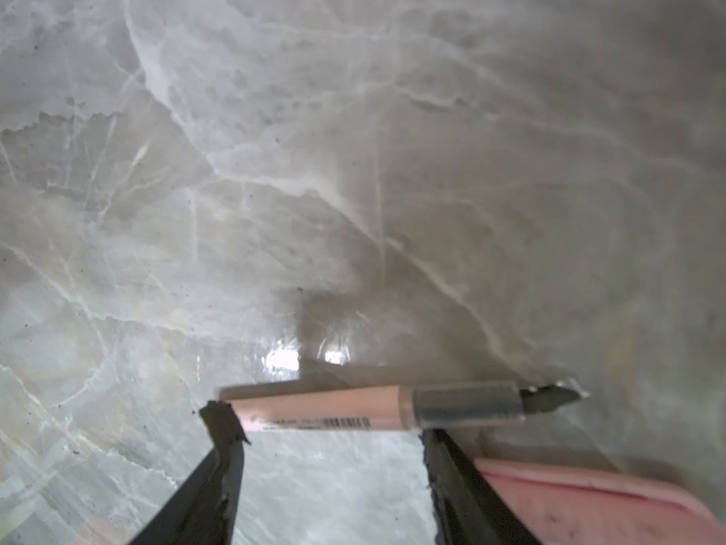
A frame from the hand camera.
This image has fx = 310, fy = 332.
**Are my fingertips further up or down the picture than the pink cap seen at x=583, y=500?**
up

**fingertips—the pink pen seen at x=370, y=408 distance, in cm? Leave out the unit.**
1.7

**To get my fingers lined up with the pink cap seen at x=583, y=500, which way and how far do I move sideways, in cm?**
6.5 to the right

